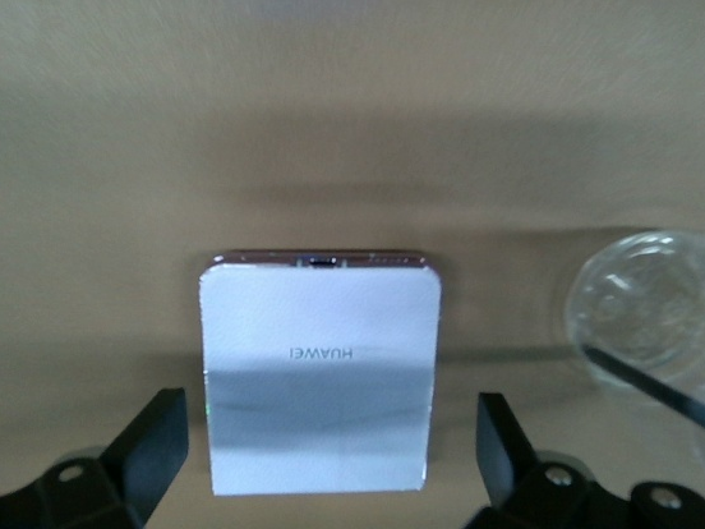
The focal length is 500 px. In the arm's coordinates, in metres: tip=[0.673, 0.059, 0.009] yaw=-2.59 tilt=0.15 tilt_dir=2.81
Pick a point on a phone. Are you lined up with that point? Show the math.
Phone: pixel (318, 376)
Going straight down, the gripper lands at: (337, 401)
Offset right in the picture ≈ -0.006 m
Offset up in the picture ≈ 0.009 m
Picture right, in the arm's axes = (cos(yaw), sin(yaw)) = (cos(-2.59), sin(-2.59)) = (-0.852, -0.524)
Picture up, in the arm's axes = (-sin(yaw), cos(yaw)) = (0.524, -0.852)
Move = offset right × picture right + offset up × picture up = -0.006 × (-0.852, -0.524) + 0.009 × (0.524, -0.852) = (0.010, -0.005) m
New position = tip + move = (0.673, 0.059) + (0.010, -0.005) = (0.683, 0.054) m
Distance to move = √(0.010² + (-0.005)²) = 0.011 m
Lined up (within 0.02 m)? 0.011 < 0.02, so yes
